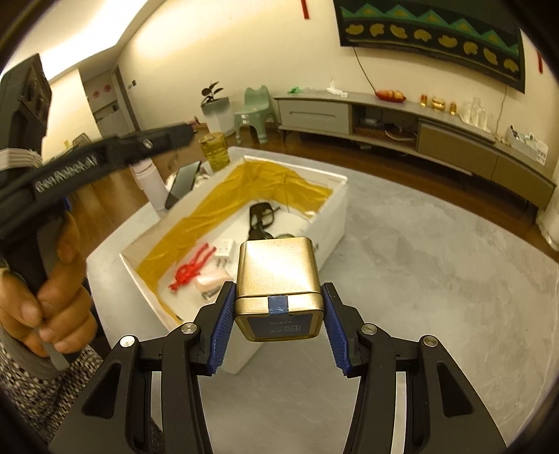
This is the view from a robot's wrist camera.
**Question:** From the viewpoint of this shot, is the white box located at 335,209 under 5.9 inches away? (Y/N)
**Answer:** N

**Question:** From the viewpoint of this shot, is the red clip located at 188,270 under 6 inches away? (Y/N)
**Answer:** N

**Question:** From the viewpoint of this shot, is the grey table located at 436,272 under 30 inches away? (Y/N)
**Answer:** Y

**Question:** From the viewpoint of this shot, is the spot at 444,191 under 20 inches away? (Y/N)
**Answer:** N

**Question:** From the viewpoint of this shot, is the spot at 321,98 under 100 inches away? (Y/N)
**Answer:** Y

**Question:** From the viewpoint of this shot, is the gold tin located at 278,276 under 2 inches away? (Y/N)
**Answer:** N

